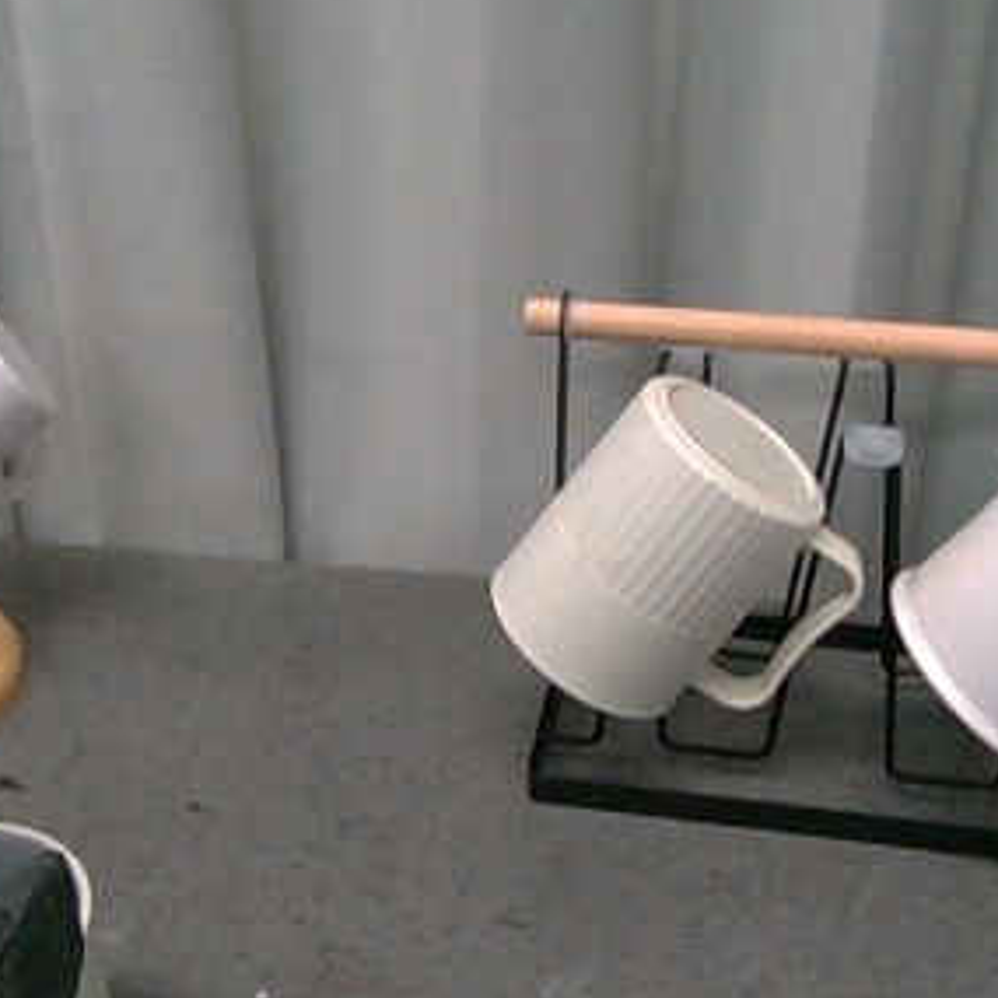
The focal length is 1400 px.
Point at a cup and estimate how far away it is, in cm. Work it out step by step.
Position in the image: (691, 506)
Edge pixels: (576, 698), (790, 448)
Size in pixels = √((790 - 576)² + (698 - 448)²) = 329 px
Physical size ≈ 11.4 cm
Distance from the camera = focal length × physical size / size in pixels = 1400 × 11.4 / 329 = 48.5 cm
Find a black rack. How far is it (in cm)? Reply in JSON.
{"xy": [852, 754], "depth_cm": 55.9}
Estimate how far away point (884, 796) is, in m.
0.536
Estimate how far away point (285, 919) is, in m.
0.487
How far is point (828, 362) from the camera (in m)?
0.521
